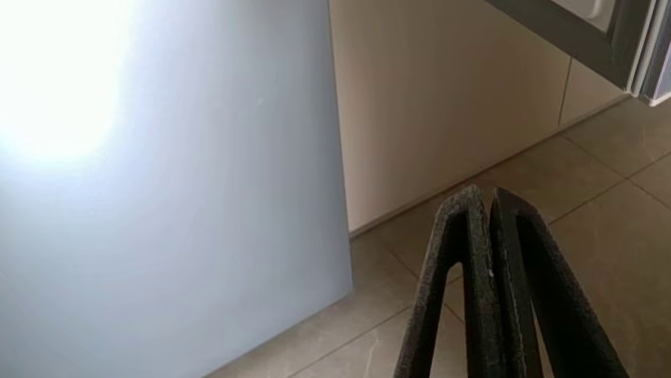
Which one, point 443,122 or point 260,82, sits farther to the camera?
point 443,122

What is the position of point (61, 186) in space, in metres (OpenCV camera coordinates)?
(-0.316, -0.001, 0.828)

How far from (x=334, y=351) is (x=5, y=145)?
2.121 feet

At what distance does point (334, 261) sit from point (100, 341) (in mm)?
393

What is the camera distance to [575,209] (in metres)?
1.393

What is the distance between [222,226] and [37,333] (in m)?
0.276

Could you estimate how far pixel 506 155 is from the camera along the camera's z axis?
1436 mm

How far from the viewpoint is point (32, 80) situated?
746 millimetres

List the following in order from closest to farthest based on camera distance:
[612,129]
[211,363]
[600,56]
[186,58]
[600,56]
[186,58]
[211,363]
[612,129]

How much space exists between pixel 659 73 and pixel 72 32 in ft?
1.971

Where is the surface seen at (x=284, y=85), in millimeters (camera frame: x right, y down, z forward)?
(-63, -139, 915)

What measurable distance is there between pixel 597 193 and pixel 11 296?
114.2 cm

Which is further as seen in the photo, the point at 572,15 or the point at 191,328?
the point at 191,328

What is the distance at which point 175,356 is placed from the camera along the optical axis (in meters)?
1.084

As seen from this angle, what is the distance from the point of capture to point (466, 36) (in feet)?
3.832

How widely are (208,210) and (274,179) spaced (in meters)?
0.104

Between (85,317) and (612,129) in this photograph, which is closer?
(85,317)

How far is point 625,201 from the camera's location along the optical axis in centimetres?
140.0

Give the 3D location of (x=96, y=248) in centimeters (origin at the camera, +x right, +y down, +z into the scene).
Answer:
(-30.3, 7.7, 90.0)

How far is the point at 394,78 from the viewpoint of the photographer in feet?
3.712

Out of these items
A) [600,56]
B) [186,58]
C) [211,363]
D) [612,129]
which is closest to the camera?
[600,56]

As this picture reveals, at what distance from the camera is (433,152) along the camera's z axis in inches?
51.09

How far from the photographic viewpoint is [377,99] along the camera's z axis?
113.9 cm
